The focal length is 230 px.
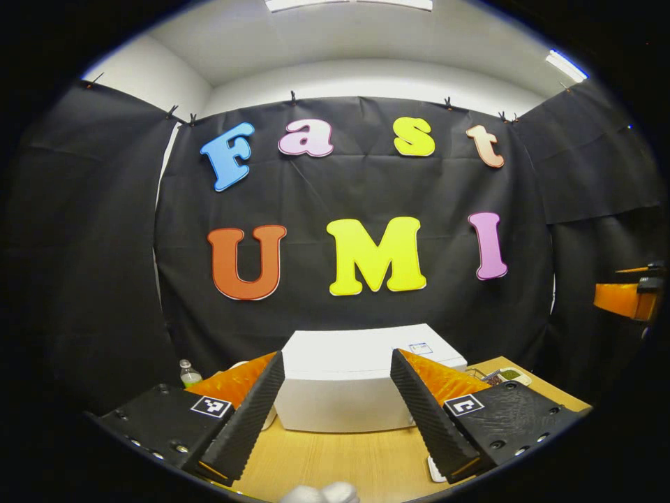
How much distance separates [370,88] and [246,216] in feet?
3.089

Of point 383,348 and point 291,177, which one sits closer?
point 383,348

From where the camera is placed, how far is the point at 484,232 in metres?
0.732

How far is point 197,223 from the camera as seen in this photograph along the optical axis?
2.414 ft

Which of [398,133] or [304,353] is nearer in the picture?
[304,353]

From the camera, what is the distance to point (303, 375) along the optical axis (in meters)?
0.346

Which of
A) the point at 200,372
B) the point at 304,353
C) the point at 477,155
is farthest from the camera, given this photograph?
the point at 477,155

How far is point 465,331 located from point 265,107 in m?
1.421

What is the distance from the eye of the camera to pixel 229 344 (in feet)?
2.278

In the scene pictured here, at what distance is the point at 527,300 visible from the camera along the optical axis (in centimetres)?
68.2

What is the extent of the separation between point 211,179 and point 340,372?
892 mm

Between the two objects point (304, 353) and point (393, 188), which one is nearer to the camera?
point (304, 353)

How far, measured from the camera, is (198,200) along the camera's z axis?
2.463ft

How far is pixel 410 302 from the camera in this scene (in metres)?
0.752

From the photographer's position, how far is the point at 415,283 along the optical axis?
75.7cm

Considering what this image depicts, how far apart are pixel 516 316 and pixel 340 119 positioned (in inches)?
48.83

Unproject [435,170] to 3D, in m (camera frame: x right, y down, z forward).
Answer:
(0.404, -0.374, 0.788)

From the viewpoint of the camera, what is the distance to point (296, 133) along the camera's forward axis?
80.5 centimetres

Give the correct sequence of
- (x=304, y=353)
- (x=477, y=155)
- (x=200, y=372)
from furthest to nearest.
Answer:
(x=477, y=155), (x=200, y=372), (x=304, y=353)

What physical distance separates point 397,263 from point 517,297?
0.585 metres

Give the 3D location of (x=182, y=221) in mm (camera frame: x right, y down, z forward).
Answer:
(-593, -135, 714)

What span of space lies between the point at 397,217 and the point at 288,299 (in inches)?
19.99

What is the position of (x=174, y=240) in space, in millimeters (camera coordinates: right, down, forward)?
(-613, -49, 694)
